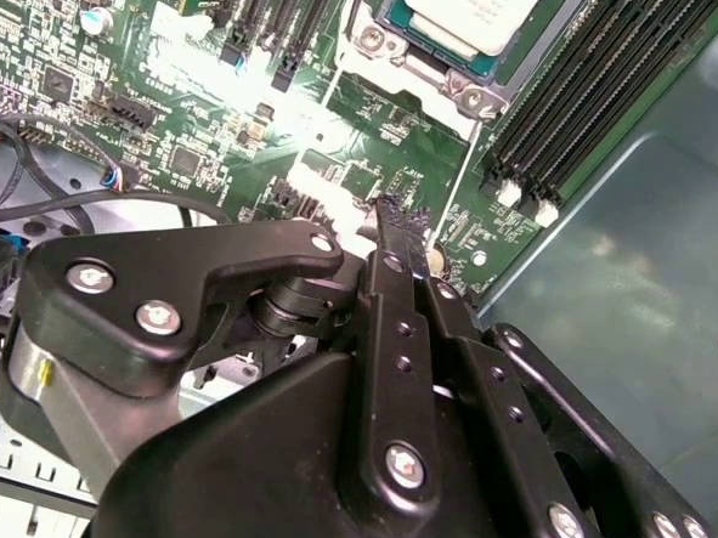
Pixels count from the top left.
Judging by eye, the cpu cover at pixel x=380, y=39 is eighteen centimetres from the camera.
The camera is separated from point x=315, y=242 by eleven centimetres.
Point x=90, y=442 has a depth from the camera of six centimetres.
From the camera's viewpoint, the closer of point x=478, y=295 and point x=376, y=7 is point x=376, y=7.
The depth at point x=238, y=334 is ten centimetres.
distance from the cpu cover at pixel x=380, y=39 to point x=442, y=165 is roughly six centimetres
The distance from the camera to point x=478, y=203 comes out to twenty-three centimetres.
Measured from the camera, point x=442, y=165 is twenty-two centimetres away.
